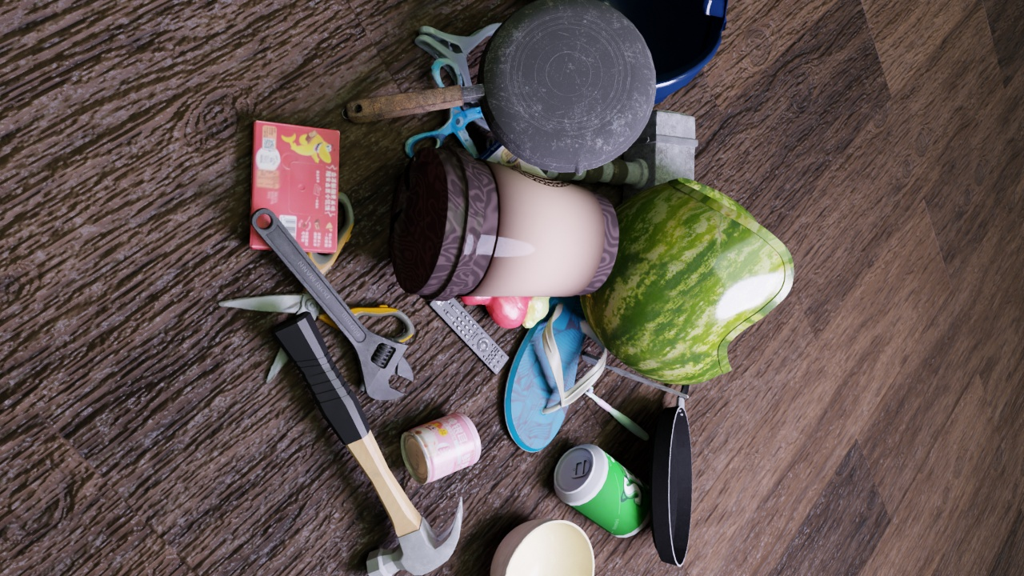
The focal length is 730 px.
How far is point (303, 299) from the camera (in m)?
0.810
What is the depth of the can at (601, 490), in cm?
102.6
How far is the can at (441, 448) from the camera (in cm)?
88.1
